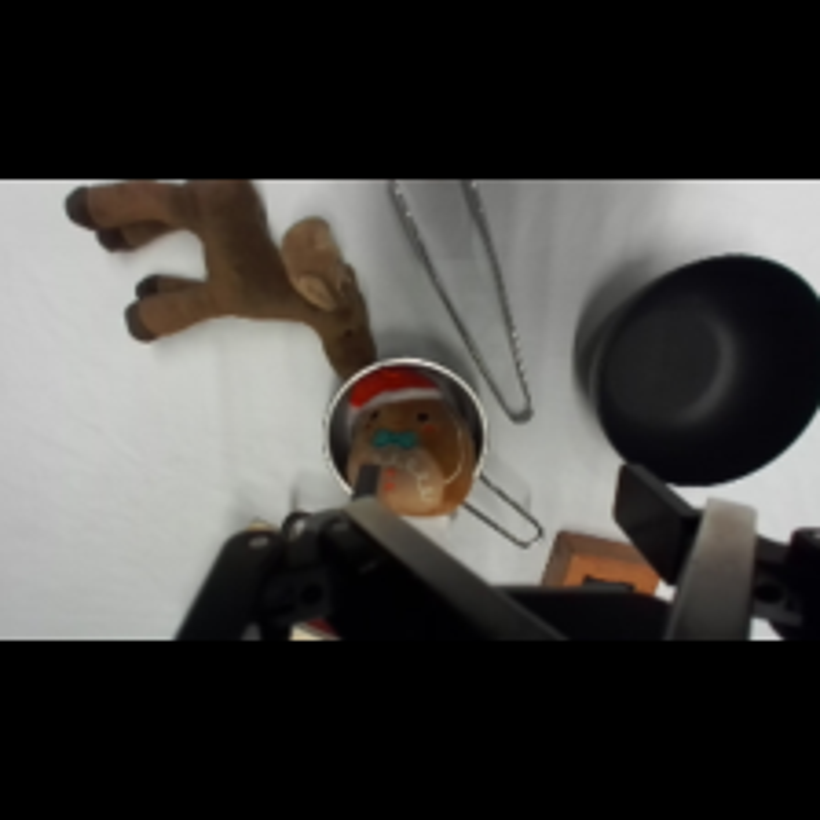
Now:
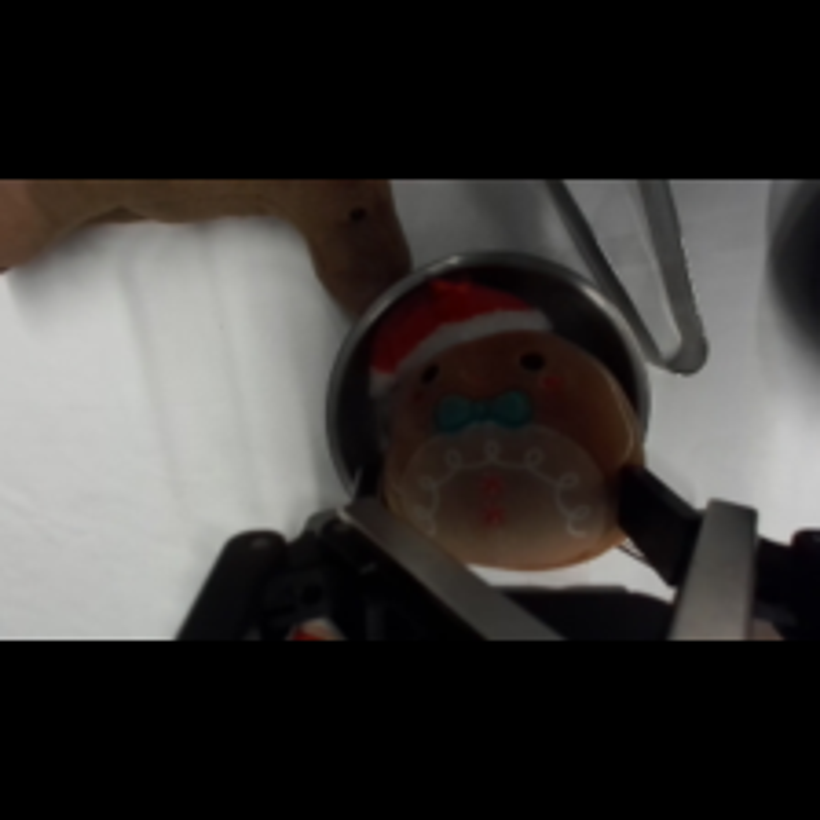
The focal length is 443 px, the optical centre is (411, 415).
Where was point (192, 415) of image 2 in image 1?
[244, 416]
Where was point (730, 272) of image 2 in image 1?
[551, 369]
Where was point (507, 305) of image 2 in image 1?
[416, 384]
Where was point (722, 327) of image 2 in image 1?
[547, 398]
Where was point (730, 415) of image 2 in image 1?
[550, 447]
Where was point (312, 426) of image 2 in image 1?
[313, 429]
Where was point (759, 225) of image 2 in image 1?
[567, 346]
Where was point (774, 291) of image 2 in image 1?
[575, 381]
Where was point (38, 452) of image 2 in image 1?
[151, 428]
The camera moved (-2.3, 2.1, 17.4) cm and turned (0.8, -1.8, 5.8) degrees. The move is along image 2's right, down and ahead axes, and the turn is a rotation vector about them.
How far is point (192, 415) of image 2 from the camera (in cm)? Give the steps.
In image 1: (244, 416)
Lens distortion: small
Without the rotation = (244, 416) rotated by (-0.8, 1.8, -5.8) degrees = (261, 438)
Parallax in x = 261 - 192 = 69 px
Pixels from centre = 261 - 411 = -150 px
Depth = (focal length * move right - pixels from centre * move ahead) / parallax = (443 * (-2.3) - (-150) * 17.4) / 69 = (-1018.9 - (-2610)) / 69 = 1591.1 / 69 = 23.1 cm
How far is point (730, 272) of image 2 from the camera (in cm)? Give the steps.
In image 1: (551, 369)
Lens distortion: small
Without the rotation = (551, 369) rotated by (-0.8, 1.8, -5.8) degrees = (561, 360)
Parallax in x = 561 - 730 = -169 px
Pixels from centre = 561 - 411 = 150 px
Depth = (focal length * move right - pixels from centre * move ahead) / parallax = (443 * (-2.3) - 150 * 17.4) / (-169) = (-1018.9 - 2610) / (-169) = -3628.9 / (-169) = 21.5 cm
